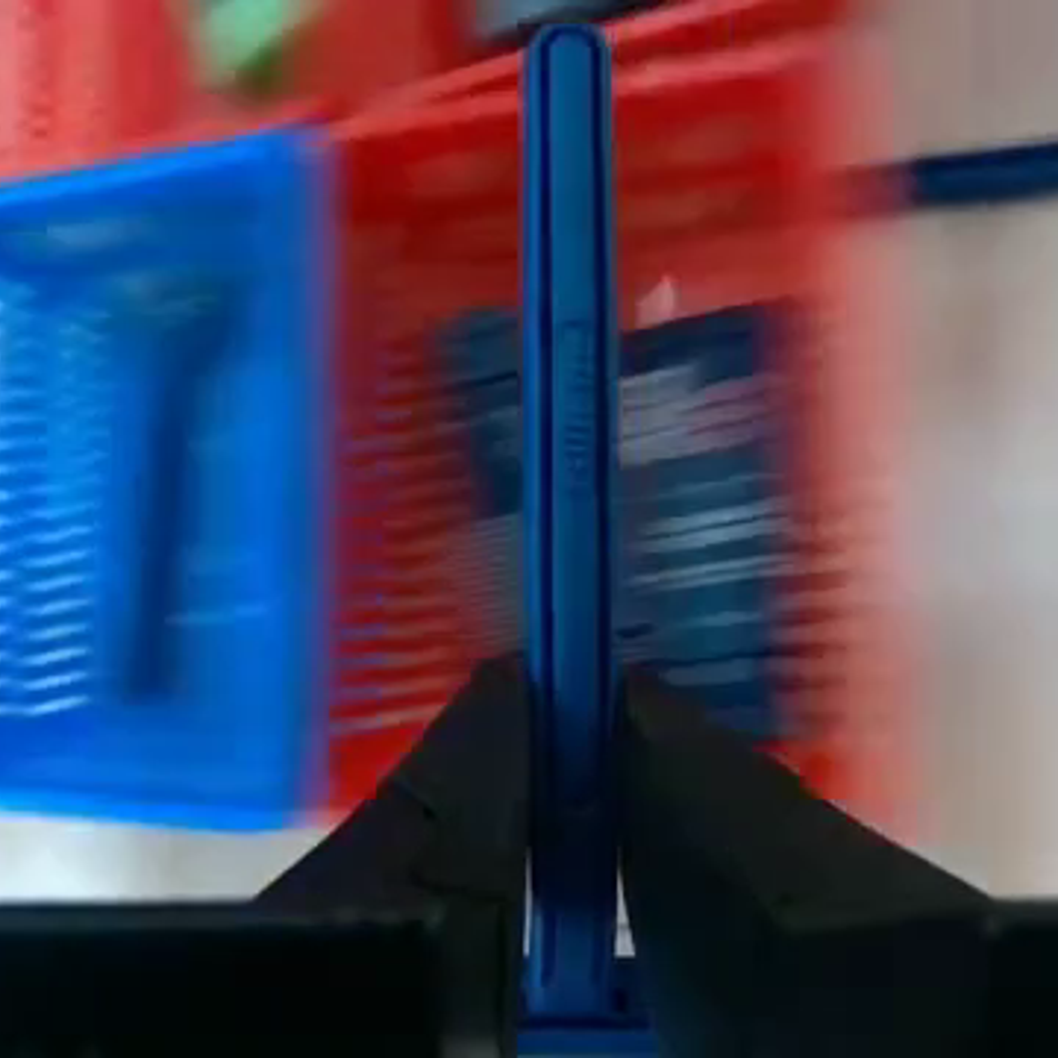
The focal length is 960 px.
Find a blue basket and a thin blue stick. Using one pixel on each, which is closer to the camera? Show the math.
Blue basket: pixel (119, 468), depth ≈ 28.0 cm
Thin blue stick: pixel (565, 412), depth ≈ 9.6 cm
Compare the depths: 9.6 < 28.0
Closer: thin blue stick
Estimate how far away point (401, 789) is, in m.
0.07
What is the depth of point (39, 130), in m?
0.27
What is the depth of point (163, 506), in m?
0.28
